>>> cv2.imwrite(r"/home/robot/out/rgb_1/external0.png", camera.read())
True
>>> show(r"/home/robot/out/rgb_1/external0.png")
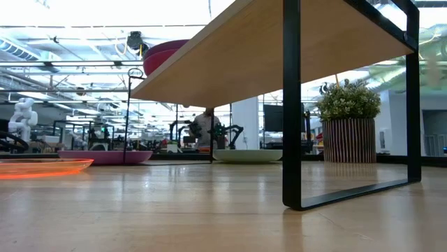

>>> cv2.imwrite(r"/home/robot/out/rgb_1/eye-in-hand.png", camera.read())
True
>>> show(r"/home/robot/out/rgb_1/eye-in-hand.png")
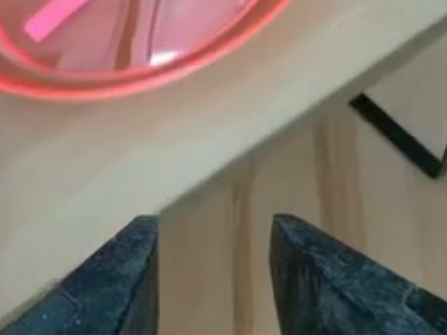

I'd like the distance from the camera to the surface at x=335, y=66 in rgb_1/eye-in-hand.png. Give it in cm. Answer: 18.8 centimeters.
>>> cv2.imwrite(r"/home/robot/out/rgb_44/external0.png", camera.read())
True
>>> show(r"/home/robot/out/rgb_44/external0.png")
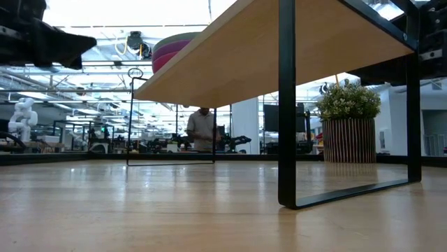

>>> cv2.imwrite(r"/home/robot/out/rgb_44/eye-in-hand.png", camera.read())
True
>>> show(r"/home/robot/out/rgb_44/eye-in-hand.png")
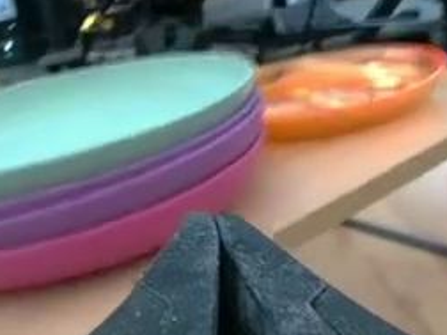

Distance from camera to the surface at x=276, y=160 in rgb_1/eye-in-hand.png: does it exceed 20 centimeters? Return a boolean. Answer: True
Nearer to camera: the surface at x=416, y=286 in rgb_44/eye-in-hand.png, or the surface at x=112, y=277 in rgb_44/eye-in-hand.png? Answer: The surface at x=112, y=277 in rgb_44/eye-in-hand.png.
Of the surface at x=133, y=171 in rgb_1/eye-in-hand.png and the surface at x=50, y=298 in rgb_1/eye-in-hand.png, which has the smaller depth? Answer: The surface at x=50, y=298 in rgb_1/eye-in-hand.png.
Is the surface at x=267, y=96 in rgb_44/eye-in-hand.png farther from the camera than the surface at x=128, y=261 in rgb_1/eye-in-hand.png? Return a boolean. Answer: True
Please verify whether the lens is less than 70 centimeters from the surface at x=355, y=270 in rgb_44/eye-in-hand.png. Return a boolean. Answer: True
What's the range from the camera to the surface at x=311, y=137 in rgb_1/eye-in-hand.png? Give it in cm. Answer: 34.1 centimeters.
